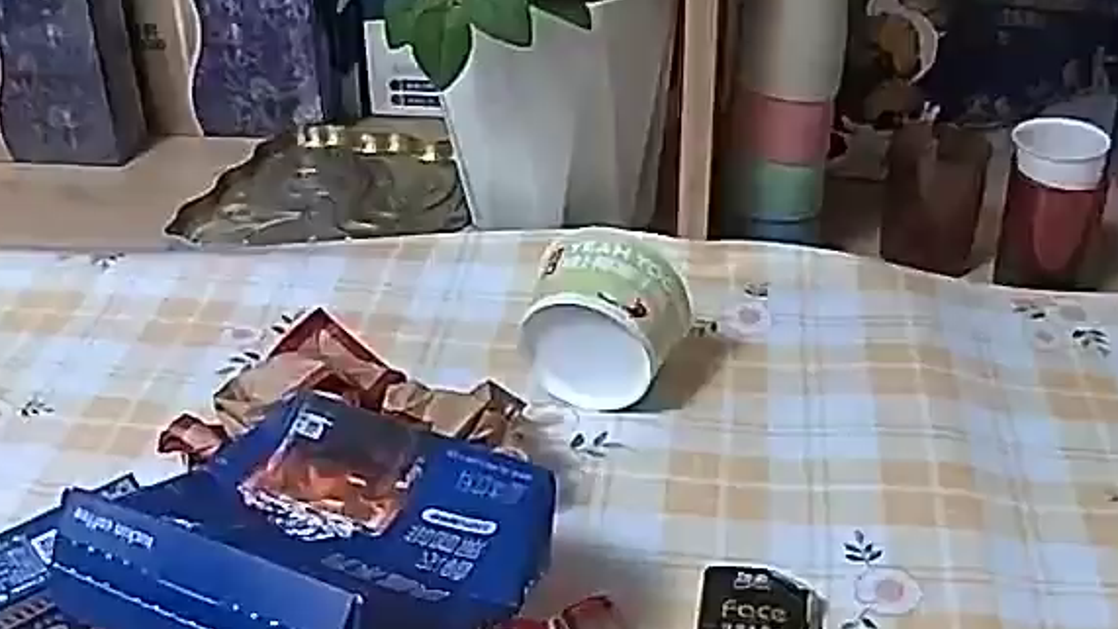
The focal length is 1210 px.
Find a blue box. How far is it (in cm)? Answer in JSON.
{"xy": [322, 516], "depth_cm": 44.1}
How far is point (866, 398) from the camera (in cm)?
62.4
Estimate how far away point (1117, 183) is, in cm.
89.3
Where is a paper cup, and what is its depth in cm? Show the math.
Location: (604, 322)
Endpoints: (580, 407), (635, 238)
Apparent span = √((635 − 580)² + (407 − 238)²) = 178 px
Real span ≈ 9.2 cm
Distance = focal length × real span ÷ apparent span = 1210 × 9.2 ÷ 178 = 62.5 cm
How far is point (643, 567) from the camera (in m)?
0.531
